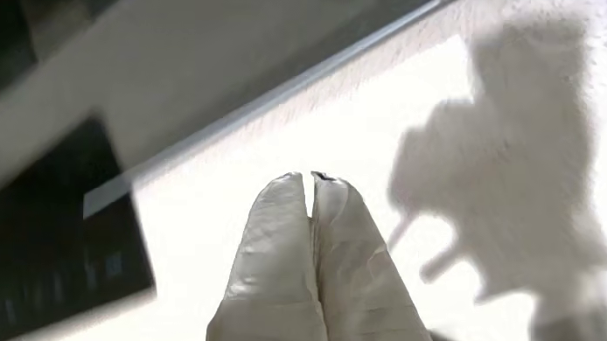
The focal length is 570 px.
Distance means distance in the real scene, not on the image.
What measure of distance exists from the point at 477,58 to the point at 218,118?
0.692 feet

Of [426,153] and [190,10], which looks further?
[426,153]

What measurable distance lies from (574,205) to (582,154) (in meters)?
0.037

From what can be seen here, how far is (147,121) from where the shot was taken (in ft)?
1.428

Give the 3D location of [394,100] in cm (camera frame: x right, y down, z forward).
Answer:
(7.2, -5.6, 46.9)

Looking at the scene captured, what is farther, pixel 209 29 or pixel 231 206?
pixel 231 206

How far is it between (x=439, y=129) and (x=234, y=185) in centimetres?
18.1

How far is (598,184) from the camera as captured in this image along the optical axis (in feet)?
1.341

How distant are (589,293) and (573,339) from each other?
3.4cm

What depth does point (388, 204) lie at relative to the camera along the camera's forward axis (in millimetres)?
456

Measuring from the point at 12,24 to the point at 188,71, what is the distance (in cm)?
13.0

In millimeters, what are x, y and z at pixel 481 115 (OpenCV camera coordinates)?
(133, -40, 444)

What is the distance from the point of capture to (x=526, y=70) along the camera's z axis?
43.8cm

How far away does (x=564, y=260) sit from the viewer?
0.409 metres

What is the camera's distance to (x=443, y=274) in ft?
1.422

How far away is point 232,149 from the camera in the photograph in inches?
20.19

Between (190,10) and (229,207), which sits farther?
(229,207)

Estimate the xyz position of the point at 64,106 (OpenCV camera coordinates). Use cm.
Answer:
(-16.0, -4.3, 36.9)

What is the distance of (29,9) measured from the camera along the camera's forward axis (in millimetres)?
277

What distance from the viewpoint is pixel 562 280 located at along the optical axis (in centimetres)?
40.7

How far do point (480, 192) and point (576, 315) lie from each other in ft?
0.355
